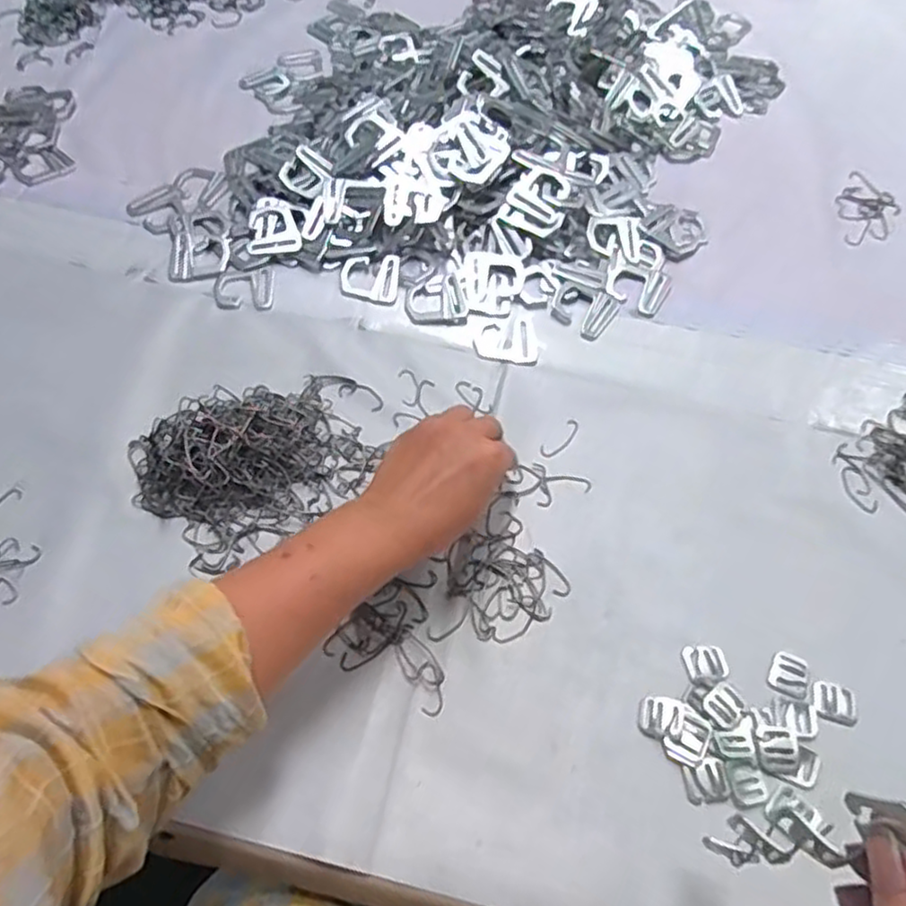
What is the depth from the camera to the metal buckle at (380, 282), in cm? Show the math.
Edge pixels: (339, 280), (399, 280)
Physical size across the line of sight: about 5.3 cm
Size in the image = 399 - 339 = 60 px
Focal length: about 700 px
Depth = focal length * physical size / size in the image = 700 * 5.3 / 60 = 61.8 cm
